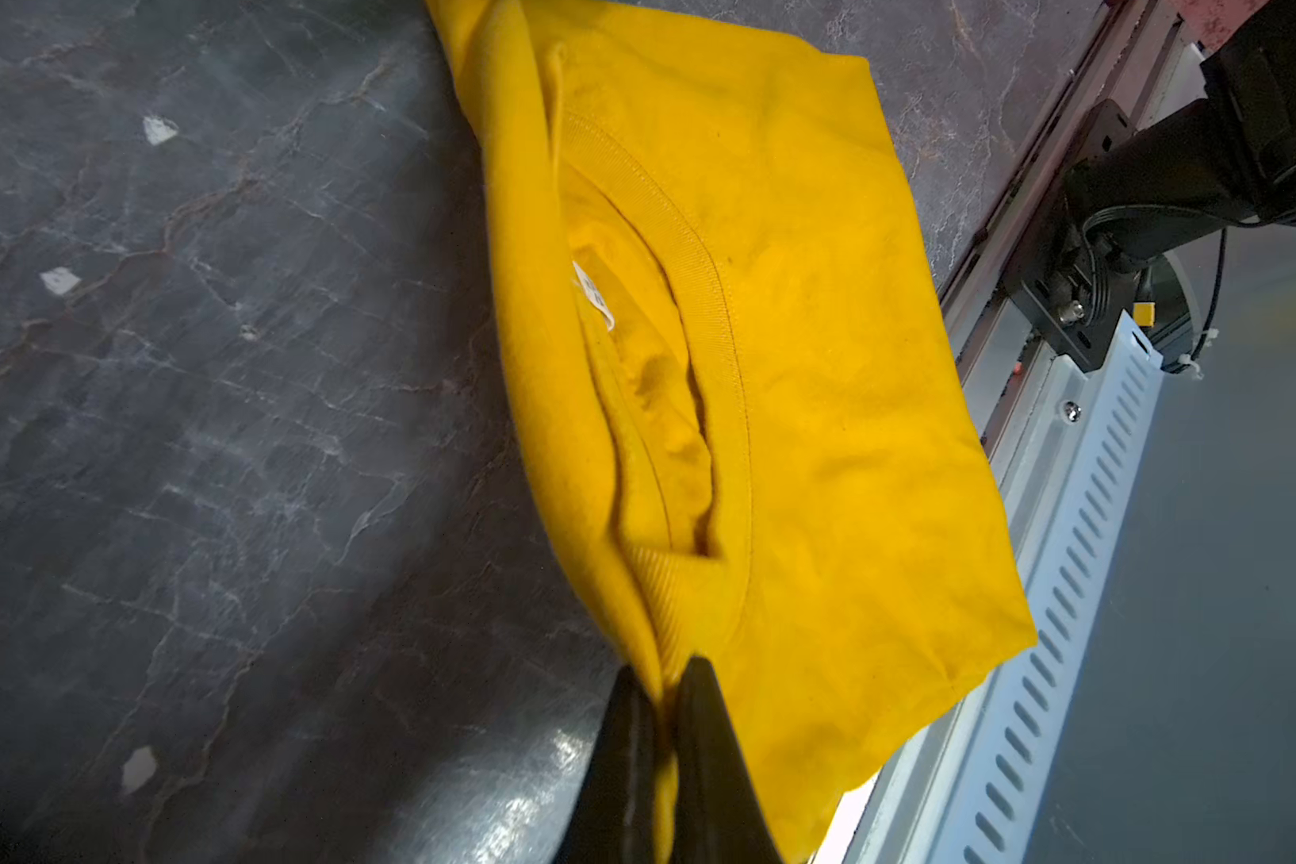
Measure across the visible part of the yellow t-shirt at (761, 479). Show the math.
True size ~ 27.7 cm
Opposite edges: (621, 5), (852, 787)
Apparent size = sqrt((852 - 621)**2 + (787 - 5)**2) = 815 px
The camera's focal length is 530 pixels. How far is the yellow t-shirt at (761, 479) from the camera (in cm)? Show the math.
Distance from the camera = focal length * true size / apparent size = 530 * 27.7 / 815 = 18.0 cm
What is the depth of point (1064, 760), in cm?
22.5
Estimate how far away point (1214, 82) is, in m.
0.240
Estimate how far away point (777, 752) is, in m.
0.163
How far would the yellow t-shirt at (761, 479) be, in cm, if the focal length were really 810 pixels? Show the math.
Distance from the camera = focal length * true size / apparent size = 810 * 27.7 / 815 = 27.5 cm
